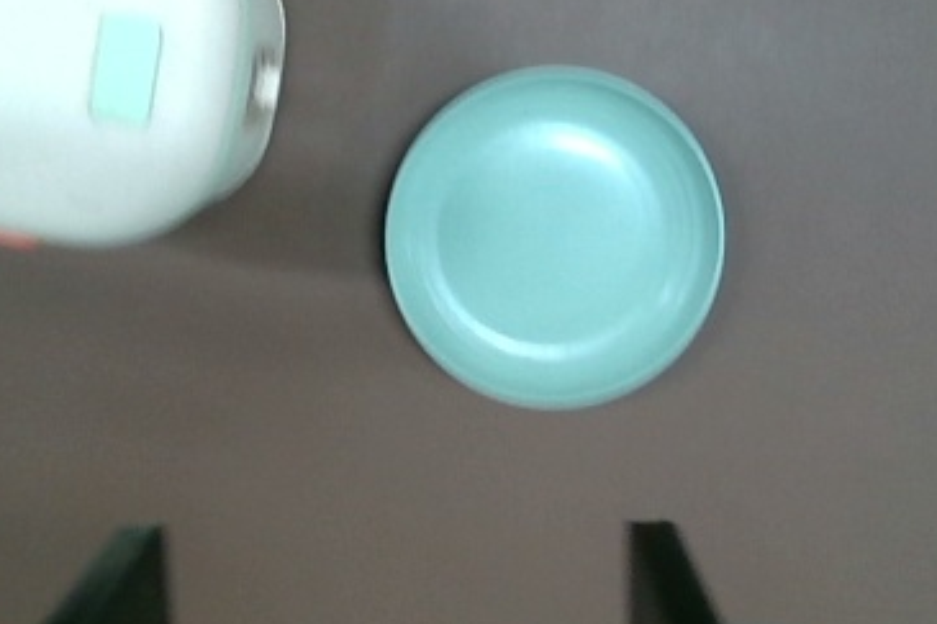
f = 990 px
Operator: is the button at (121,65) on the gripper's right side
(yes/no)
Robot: No.
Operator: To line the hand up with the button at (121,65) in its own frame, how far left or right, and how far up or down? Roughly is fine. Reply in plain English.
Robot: To center the button at (121,65) on the tool axis, the gripper moves 14 cm left and 7 cm up.
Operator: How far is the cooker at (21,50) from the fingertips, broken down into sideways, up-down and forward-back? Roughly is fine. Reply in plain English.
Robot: 18 cm left, 8 cm up and 26 cm forward in the hand's frame.
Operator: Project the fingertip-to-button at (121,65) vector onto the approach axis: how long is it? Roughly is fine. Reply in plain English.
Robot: Around 27 cm to go.
